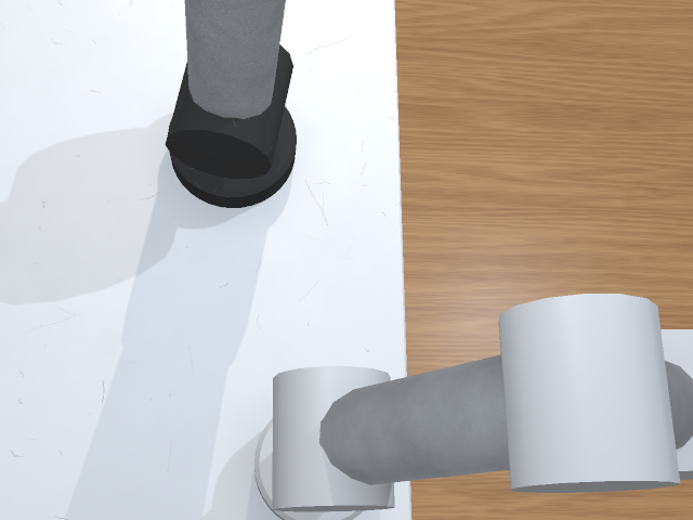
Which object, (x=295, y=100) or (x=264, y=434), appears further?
(x=295, y=100)

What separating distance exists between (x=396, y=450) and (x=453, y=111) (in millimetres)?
1357

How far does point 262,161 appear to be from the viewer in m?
0.760

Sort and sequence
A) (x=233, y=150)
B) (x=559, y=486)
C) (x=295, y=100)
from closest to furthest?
(x=559, y=486)
(x=233, y=150)
(x=295, y=100)

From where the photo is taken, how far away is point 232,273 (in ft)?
2.732

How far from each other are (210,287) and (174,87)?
0.206m

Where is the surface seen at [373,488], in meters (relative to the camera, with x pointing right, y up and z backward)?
(0.017, -0.145, -0.582)

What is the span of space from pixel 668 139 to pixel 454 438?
59.34 inches

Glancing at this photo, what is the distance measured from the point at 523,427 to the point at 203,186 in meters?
0.459

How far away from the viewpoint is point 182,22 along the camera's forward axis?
0.908 m

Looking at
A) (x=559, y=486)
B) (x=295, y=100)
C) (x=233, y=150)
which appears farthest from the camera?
(x=295, y=100)

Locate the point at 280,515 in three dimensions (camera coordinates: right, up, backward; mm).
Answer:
(-53, -207, -741)

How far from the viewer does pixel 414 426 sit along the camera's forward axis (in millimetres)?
516

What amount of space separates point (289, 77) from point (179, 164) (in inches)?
5.09

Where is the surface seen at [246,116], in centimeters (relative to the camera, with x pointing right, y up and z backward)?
(-8.0, 11.5, -73.0)

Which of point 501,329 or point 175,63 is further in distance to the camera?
point 175,63

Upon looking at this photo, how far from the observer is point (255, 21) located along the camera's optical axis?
59.8 centimetres

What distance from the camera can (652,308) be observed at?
17.95 inches

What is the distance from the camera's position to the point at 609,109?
1.847m

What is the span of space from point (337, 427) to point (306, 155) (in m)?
0.368

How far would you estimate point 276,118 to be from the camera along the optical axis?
76.2cm

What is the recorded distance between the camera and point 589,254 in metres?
1.746

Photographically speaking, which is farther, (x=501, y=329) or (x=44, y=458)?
(x=44, y=458)
